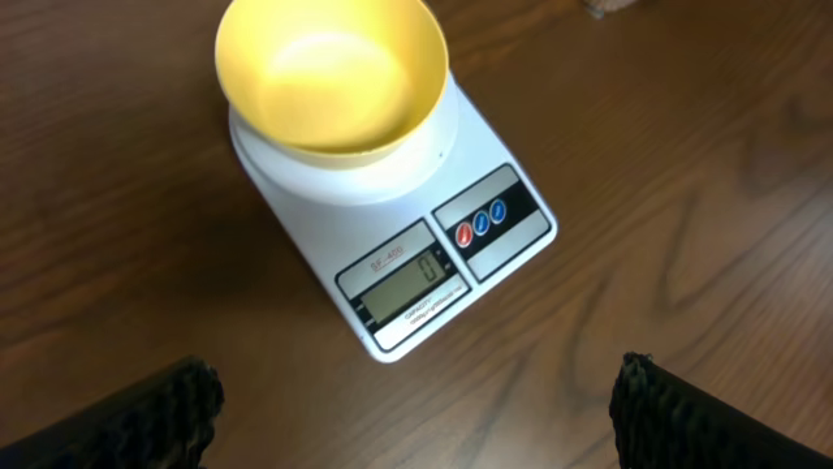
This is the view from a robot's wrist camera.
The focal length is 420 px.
Does the ray from the fingers go within 5cm of the pale yellow-green bowl at (333,64)? Return a boolean. Answer: false
how far sideways is the blue MODE button at (499,207) from the tool tip Answer: 5.3cm to the right
How far ahead, along the approach direction, is the pale yellow-green bowl at (333,64) from the gripper fingers? Answer: 21.1cm
Distance the end effector must still advance to draw even with the white scale at (414,227)? Answer: 16.8cm
